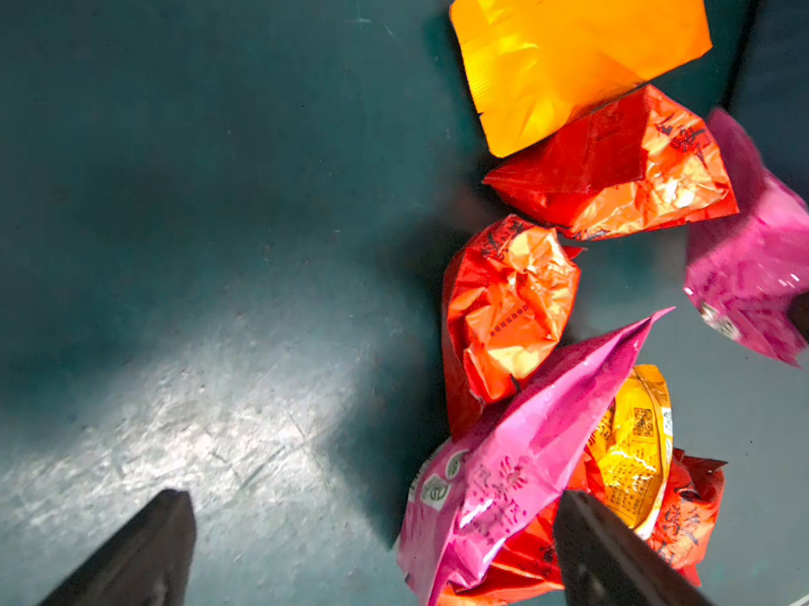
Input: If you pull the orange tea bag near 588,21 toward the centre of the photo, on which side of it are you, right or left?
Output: Left.
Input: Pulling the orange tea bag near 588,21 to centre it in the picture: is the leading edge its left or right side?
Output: Left.
